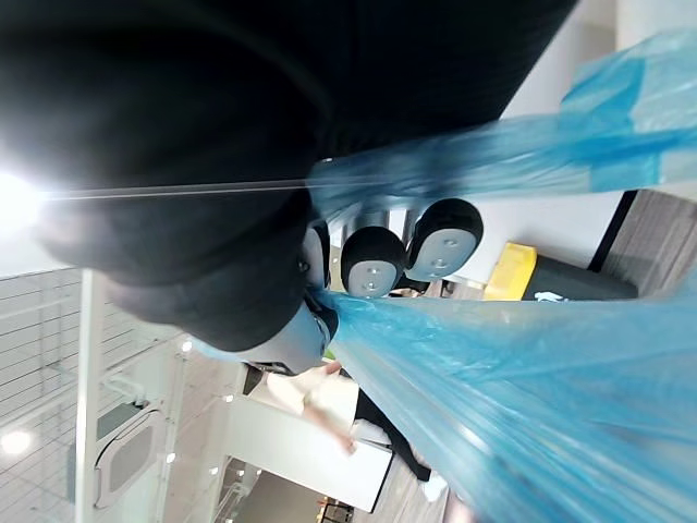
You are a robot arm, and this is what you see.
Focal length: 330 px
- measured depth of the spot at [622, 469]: 9.2cm
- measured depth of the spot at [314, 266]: 11.6cm
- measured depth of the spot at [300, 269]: 9.3cm
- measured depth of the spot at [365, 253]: 10.9cm
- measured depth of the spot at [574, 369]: 12.1cm
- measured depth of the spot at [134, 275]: 6.3cm
